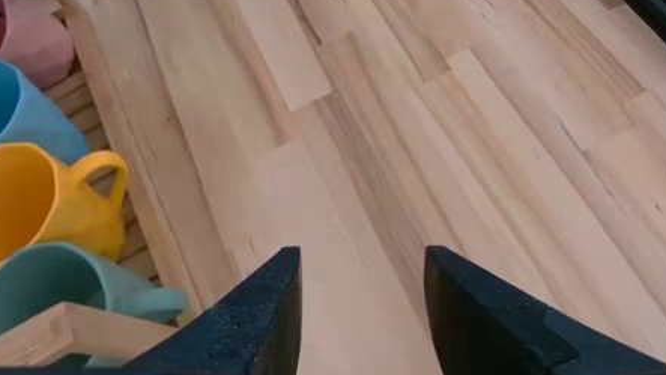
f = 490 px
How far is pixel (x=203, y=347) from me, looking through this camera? roughly 0.063 m
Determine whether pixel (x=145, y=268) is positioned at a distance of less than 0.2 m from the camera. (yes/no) no
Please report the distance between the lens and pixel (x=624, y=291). roughly 0.329 m
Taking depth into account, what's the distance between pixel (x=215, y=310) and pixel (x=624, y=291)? roughly 0.335 m
